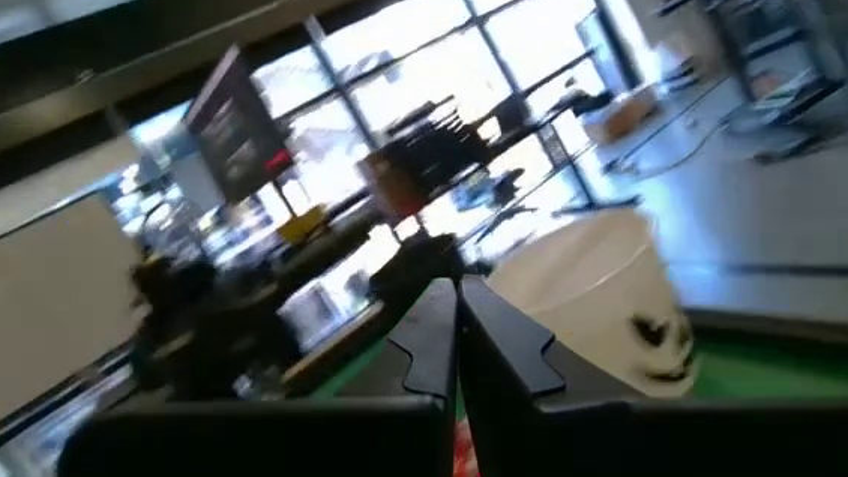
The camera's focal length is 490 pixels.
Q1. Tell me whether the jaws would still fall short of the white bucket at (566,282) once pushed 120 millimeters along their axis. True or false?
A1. True

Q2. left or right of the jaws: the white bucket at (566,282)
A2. right

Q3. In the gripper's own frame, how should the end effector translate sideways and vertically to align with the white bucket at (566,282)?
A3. 130 millimeters right; 161 millimeters down

